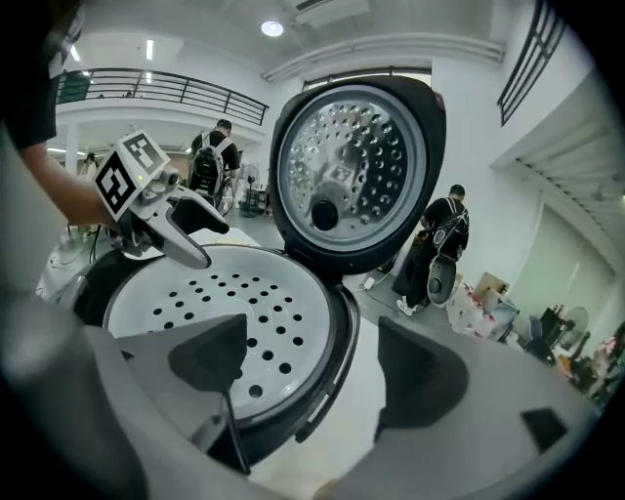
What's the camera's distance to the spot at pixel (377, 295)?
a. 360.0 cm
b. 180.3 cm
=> b
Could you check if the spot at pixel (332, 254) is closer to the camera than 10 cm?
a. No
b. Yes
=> a
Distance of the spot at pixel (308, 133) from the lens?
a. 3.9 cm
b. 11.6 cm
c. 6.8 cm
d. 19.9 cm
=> d
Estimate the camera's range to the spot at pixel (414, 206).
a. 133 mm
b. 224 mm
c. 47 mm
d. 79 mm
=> a
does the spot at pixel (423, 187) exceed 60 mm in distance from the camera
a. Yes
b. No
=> a
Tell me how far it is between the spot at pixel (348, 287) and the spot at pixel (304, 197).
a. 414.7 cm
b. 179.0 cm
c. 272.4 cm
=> b
